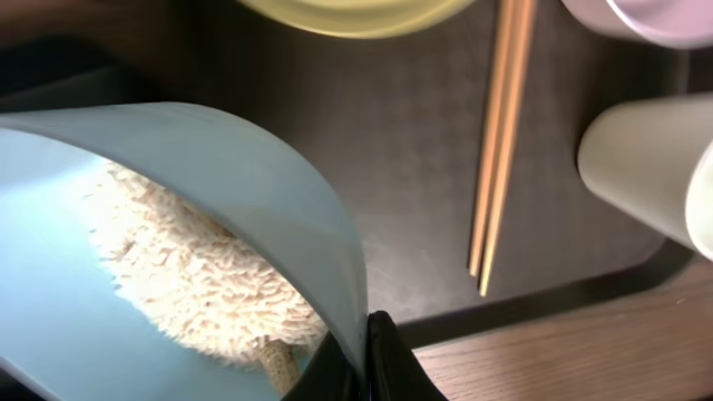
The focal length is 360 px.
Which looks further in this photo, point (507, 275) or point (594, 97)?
point (507, 275)

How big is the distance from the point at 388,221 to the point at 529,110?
0.348ft

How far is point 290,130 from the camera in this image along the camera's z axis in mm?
201

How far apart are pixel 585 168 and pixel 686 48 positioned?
90mm

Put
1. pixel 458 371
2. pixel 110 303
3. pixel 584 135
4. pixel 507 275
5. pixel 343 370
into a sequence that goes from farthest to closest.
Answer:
pixel 458 371
pixel 507 275
pixel 584 135
pixel 110 303
pixel 343 370

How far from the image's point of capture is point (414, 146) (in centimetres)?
21.1

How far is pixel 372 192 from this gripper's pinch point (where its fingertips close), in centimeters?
12.8

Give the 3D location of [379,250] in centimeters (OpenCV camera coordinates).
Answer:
(1.2, 3.1, 22.7)

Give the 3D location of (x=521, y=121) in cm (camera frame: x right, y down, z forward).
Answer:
(9.6, -4.7, 21.4)

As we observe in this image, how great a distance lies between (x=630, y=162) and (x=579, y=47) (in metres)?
0.073

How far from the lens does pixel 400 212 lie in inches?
8.75

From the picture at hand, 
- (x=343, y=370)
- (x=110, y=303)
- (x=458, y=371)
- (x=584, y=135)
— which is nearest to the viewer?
(x=343, y=370)

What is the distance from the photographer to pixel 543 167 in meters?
0.224

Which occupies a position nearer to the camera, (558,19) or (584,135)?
(558,19)

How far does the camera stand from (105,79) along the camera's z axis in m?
0.183

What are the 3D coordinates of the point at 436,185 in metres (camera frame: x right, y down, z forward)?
(0.046, -0.010, 0.220)

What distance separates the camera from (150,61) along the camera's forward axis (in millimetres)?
183

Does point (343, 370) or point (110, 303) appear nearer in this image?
point (343, 370)

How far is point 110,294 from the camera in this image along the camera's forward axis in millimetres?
124

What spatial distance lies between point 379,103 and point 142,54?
0.125 meters

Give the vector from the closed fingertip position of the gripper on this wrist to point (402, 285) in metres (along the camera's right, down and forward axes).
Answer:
(0.029, 0.022, 0.143)

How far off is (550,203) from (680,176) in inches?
3.29

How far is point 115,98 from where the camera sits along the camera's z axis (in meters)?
0.186

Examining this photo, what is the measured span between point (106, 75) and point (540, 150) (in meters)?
0.246

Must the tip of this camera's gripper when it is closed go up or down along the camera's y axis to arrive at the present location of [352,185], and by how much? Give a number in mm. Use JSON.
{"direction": "up", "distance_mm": 43}

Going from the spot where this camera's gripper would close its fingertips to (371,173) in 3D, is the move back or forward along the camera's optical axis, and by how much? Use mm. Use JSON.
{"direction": "forward", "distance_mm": 118}

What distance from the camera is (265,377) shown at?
0.135m
